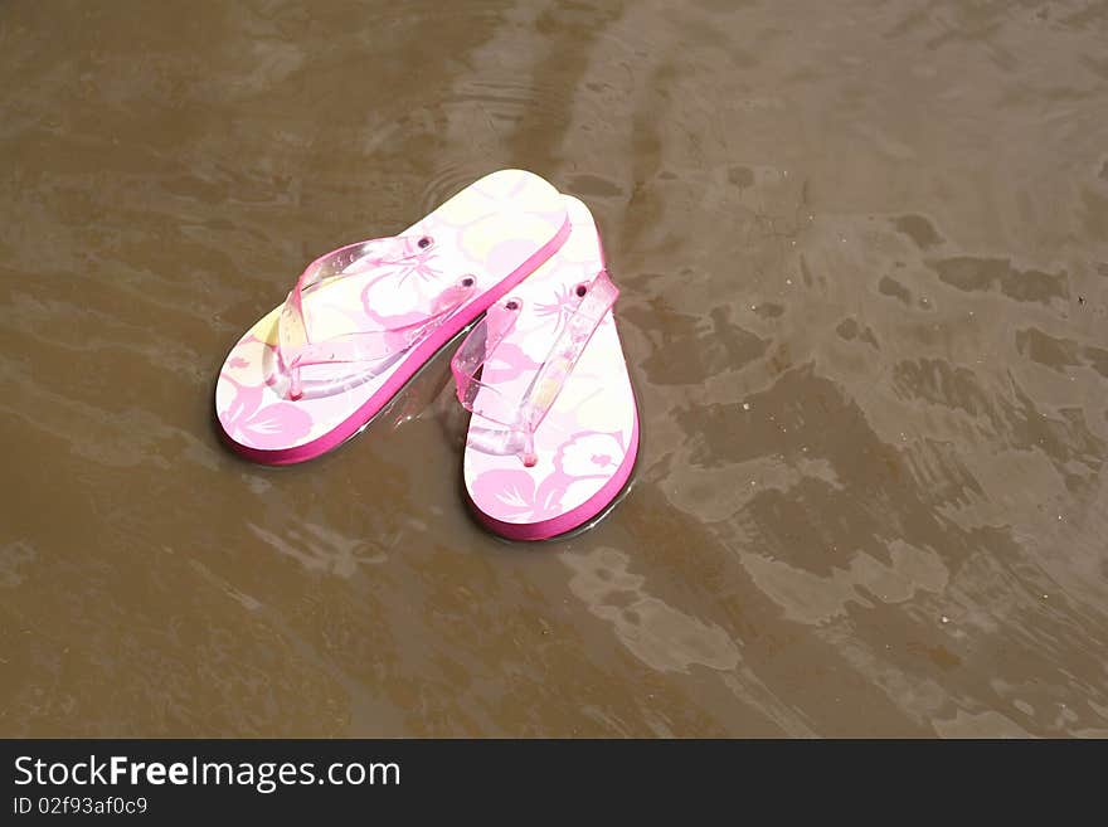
How far away does the pair of flip flops sit from the point where this was shot? Use cm.
111.3 cm

What is the distance between the pair of flip flops at x=495, y=370 and the flip flop at x=379, y=316, measured point to point? Use cm.
7.8 cm

From this vantage point, how far off is the clear plastic strap at x=358, y=341? Use cm.
111.4 cm

Estimate how far from the lens the flip flop at x=379, y=316 is. Use cm.
113.2 cm

The point at x=786, y=81 and the clear plastic strap at x=358, y=341: distance? Use cm.
35.7 cm

Which one's further back, the point at x=220, y=431 or the point at x=786, y=81?
the point at x=786, y=81

